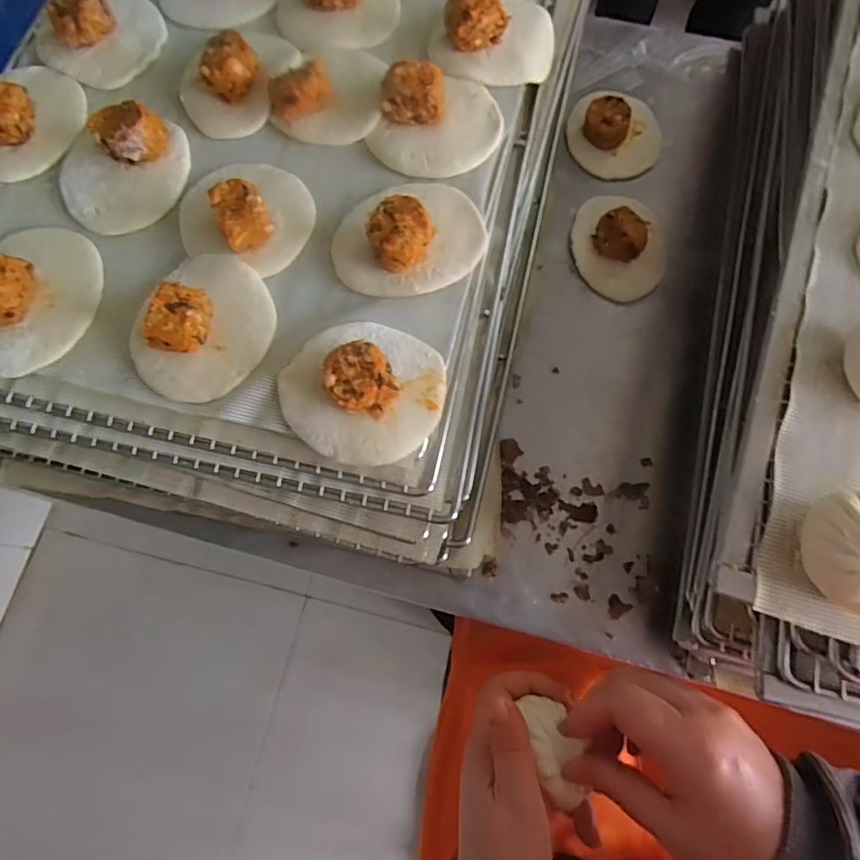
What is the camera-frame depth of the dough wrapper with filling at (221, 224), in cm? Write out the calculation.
Edges: (178, 221), (315, 221)
Real size across the line of sight ≈ 9.2 cm
Size in the image = 315 - 178 = 137 px
Focal length ≈ 550 px
Distance = focal length · real size / size in the image = 550 · 9.2 / 137 = 36.9 cm
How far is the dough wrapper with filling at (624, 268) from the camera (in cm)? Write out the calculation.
Edges: (617, 195), (617, 304)
Real size across the line of sight ≈ 9.3 cm
Size in the image = 304 - 195 = 109 px
Distance = focal length · real size / size in the image = 550 · 9.3 / 109 = 46.9 cm
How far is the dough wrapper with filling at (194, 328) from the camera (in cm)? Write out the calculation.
Edges: (203, 254), (203, 403)
Real size across the line of sight ≈ 9.2 cm
Size in the image = 403 - 254 = 149 px
Distance = focal length · real size / size in the image = 550 · 9.2 / 149 = 34.0 cm
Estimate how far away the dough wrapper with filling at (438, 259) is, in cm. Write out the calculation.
Edges: (332, 240), (488, 240)
Real size across the line of sight ≈ 10.2 cm
Size in the image = 488 - 332 = 156 px
Distance = focal length · real size / size in the image = 550 · 10.2 / 156 = 36.0 cm
